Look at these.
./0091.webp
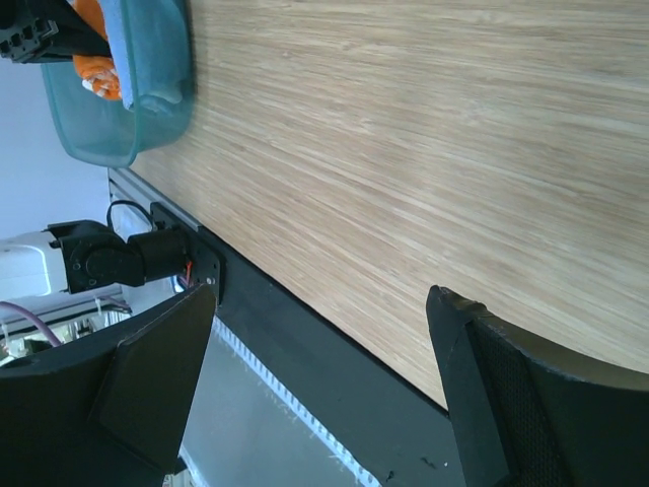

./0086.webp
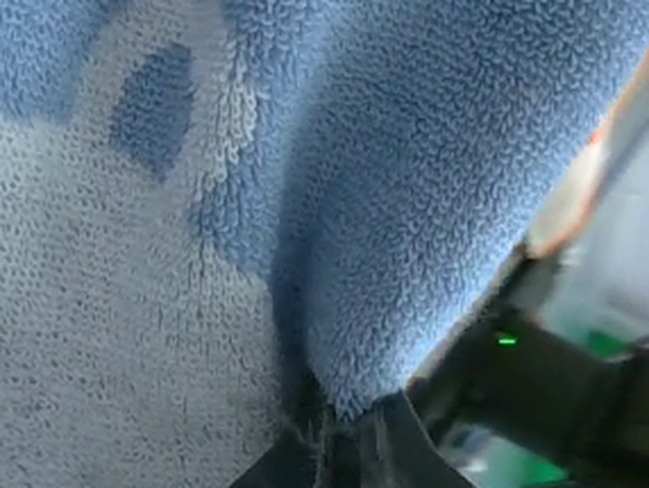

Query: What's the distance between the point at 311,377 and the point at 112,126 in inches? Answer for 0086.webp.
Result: Roughly 1.8 inches.
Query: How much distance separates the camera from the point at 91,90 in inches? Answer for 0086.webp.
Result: Roughly 5.1 inches.
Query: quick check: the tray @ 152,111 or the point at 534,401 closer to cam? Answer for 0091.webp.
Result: The point at 534,401 sits closer.
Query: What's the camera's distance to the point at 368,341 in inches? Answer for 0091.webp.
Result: That's 12.5 inches.
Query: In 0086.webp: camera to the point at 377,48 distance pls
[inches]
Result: Around 4.9 inches.
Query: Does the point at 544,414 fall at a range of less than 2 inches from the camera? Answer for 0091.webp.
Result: Nope
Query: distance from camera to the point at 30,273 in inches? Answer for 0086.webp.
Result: The depth is 5.0 inches.
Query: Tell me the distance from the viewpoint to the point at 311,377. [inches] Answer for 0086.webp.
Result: Somewhere near 5.2 inches.
